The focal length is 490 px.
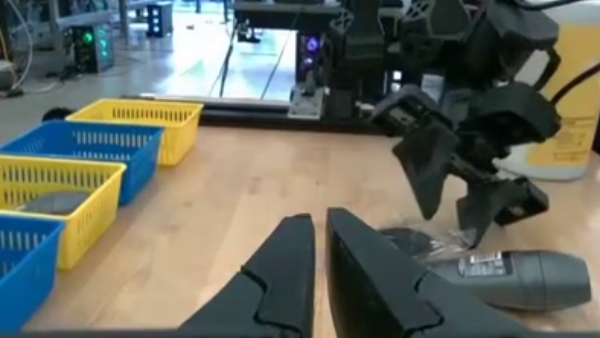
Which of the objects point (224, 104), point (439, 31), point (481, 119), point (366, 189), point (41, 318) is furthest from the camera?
point (224, 104)

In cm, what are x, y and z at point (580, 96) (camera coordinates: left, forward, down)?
(-31.7, 57.2, -8.3)

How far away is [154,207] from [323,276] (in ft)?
0.660

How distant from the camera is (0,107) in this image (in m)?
3.269

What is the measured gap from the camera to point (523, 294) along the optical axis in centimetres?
36.1

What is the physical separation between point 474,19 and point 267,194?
27.2 cm

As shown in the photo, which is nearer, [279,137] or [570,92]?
[570,92]

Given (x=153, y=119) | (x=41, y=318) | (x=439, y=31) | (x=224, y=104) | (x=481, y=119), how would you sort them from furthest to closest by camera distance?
1. (x=224, y=104)
2. (x=153, y=119)
3. (x=439, y=31)
4. (x=481, y=119)
5. (x=41, y=318)

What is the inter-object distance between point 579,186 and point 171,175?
1.546ft

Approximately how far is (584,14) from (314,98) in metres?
0.380

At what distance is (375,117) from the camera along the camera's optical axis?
45.3 cm

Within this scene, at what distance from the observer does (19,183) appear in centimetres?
48.0

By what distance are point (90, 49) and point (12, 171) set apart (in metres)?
3.998

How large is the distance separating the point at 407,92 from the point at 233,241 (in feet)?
0.670

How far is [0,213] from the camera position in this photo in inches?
14.24

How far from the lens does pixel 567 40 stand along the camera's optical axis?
54.7 cm

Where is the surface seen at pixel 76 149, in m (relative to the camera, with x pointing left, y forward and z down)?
(0.273, 0.584, -0.023)

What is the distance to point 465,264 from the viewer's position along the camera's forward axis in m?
0.386

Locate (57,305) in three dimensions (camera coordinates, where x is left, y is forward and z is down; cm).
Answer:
(18.2, 36.3, 10.2)

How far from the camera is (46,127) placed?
0.557m

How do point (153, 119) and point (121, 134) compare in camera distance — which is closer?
point (121, 134)

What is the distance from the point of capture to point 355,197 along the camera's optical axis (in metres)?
0.543

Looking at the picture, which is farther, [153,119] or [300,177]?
[153,119]
